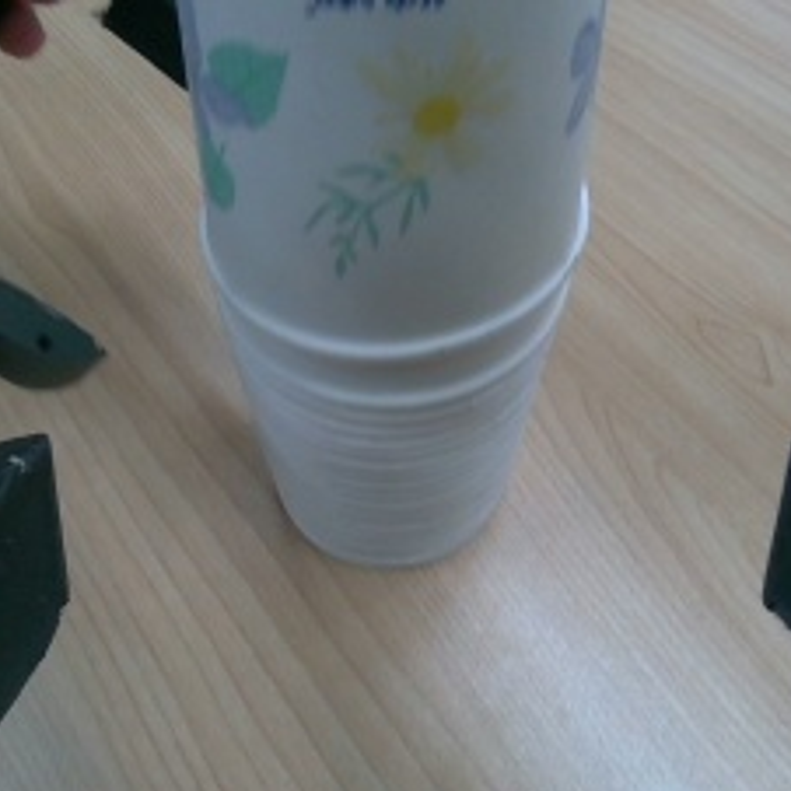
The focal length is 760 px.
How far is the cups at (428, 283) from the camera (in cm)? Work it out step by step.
Physical size: about 6.3 cm
Edges: (215, 283), (568, 283)
Size in the image = 568 - 215 = 353 px
Distance from the camera = focal length * physical size / size in the image = 760 * 6.3 / 353 = 13.6 cm
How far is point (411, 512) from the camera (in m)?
0.188
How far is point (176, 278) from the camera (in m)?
0.282
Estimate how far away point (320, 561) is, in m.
0.225
